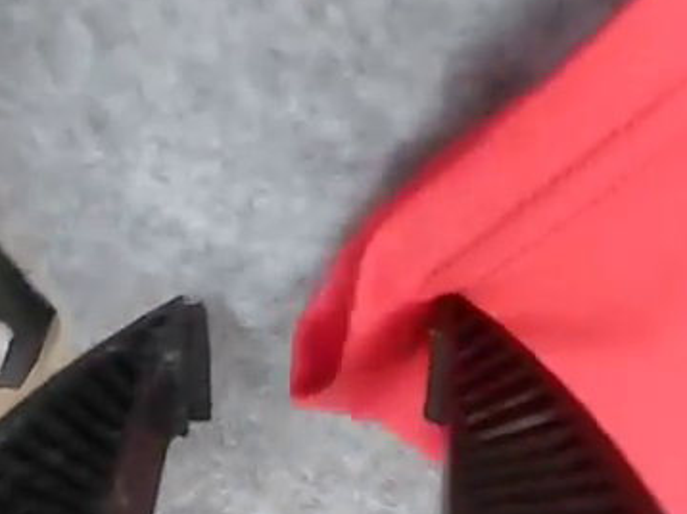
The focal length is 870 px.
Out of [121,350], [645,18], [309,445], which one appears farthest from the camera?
[309,445]

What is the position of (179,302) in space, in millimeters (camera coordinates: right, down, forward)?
(-23, 6, 123)

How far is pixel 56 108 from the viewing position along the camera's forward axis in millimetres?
109

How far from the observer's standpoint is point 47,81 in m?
0.11

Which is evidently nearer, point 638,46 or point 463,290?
point 638,46

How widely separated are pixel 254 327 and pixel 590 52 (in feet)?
0.20

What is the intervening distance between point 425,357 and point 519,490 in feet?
0.12

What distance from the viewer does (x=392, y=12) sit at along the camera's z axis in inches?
3.88

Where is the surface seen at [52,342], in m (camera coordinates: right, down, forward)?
(-0.045, 0.013, 0.133)

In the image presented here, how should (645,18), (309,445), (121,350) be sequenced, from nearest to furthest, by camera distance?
(645,18), (121,350), (309,445)

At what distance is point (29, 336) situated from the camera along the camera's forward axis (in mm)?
131

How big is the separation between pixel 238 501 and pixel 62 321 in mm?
44

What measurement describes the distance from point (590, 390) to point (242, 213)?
5.4 centimetres

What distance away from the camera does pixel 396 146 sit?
0.355ft

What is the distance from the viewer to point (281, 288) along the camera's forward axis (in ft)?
0.40

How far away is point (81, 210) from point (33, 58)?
0.074ft

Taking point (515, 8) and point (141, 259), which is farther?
point (141, 259)

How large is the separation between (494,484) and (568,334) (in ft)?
0.12

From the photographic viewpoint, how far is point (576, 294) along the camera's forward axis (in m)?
0.12

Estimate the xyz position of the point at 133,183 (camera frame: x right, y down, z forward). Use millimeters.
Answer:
(-28, -10, 115)

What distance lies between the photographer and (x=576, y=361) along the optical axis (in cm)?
12.3

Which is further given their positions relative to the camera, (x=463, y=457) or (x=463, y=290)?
(x=463, y=290)

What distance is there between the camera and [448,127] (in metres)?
0.11
